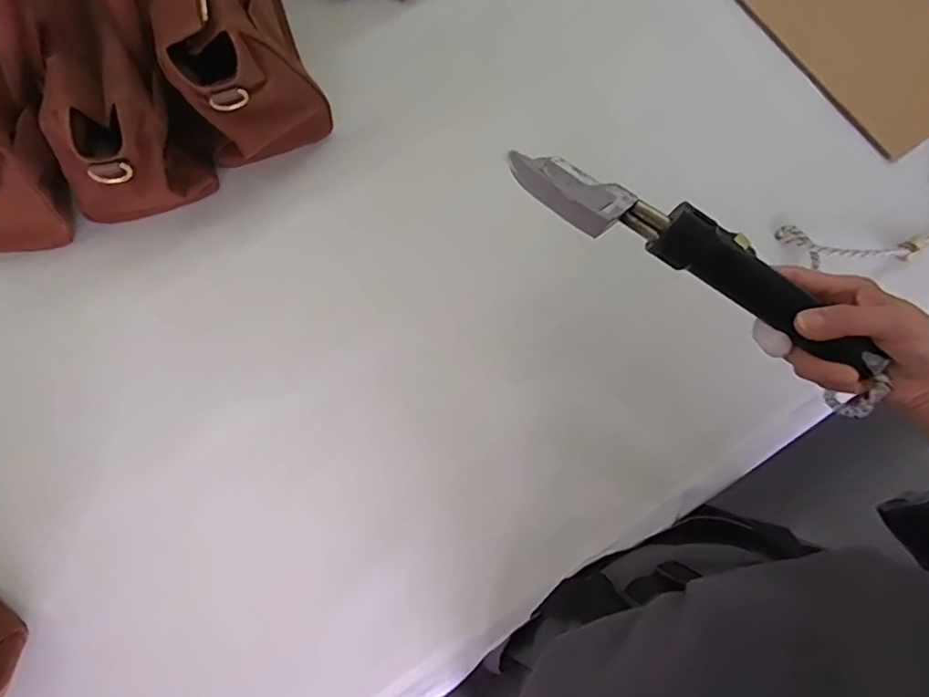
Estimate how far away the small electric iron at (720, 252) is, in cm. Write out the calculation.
Edges: (508, 152), (885, 354)
Actual size parallel to the image plane ≈ 28.9 cm
Size in pixels = √((885 − 508)² + (354 − 152)²) = 428 px
Focal length ≈ 540 px
Distance = focal length × actual size / size in pixels = 540 × 28.9 / 428 = 36.5 cm
